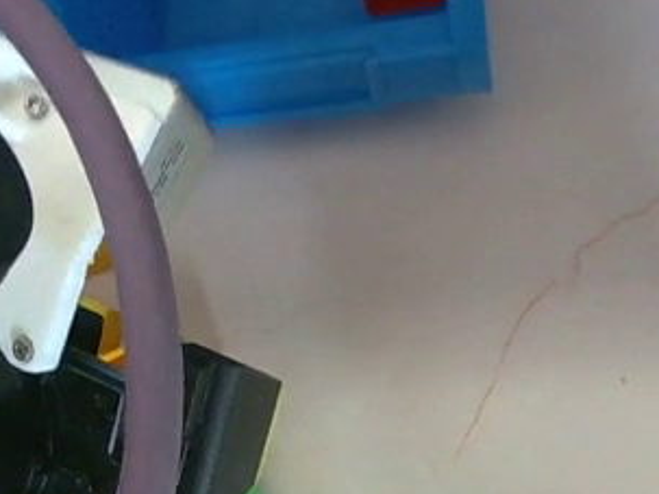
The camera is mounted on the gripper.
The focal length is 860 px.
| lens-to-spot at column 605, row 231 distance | 0.316m |
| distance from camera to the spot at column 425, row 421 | 0.308m |
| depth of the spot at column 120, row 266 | 0.108m |
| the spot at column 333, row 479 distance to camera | 0.309m |
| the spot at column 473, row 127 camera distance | 0.341m |
